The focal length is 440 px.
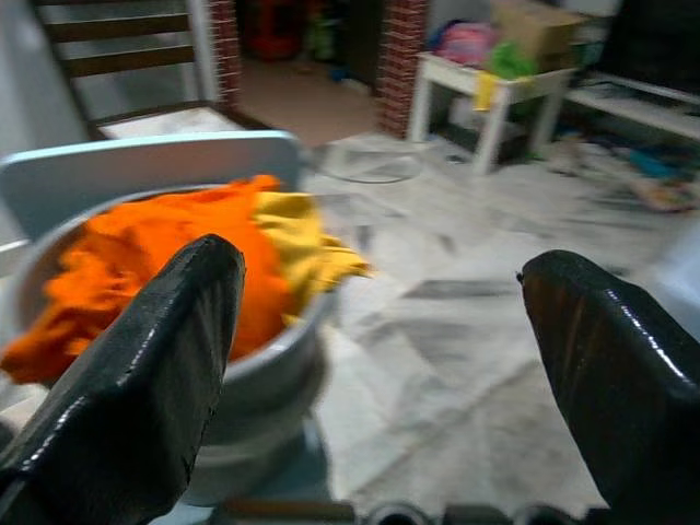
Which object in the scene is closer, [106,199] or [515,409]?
[106,199]

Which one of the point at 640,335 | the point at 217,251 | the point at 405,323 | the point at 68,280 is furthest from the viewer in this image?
the point at 405,323

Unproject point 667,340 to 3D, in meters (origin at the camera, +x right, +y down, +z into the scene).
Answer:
(0.046, 0.012, 0.063)

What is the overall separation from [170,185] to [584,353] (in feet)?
1.870

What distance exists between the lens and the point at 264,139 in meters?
0.579

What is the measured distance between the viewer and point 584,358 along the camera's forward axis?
7.7cm

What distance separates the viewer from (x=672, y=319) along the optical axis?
0.225 feet

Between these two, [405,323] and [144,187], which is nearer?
[144,187]

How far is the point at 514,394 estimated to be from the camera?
0.986m

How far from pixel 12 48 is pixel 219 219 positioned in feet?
3.083

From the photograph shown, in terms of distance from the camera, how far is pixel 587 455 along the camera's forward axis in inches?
3.09

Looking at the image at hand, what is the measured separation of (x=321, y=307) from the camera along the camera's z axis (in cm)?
40.5

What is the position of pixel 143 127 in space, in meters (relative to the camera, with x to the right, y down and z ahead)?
(-0.492, -0.315, 1.045)

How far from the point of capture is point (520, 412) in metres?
0.951

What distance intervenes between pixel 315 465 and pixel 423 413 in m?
0.404

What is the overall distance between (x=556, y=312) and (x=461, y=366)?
100.4cm

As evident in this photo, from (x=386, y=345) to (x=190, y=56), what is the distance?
0.913 m

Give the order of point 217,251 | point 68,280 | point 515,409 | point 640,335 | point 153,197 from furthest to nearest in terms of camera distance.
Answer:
1. point 515,409
2. point 153,197
3. point 68,280
4. point 217,251
5. point 640,335

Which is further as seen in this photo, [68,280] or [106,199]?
[106,199]

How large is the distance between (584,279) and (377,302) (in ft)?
3.643

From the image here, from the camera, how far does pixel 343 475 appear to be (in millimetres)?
836

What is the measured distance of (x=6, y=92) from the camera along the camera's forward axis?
3.309 ft

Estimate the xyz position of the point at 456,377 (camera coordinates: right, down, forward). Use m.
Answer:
(0.245, 0.273, 1.011)
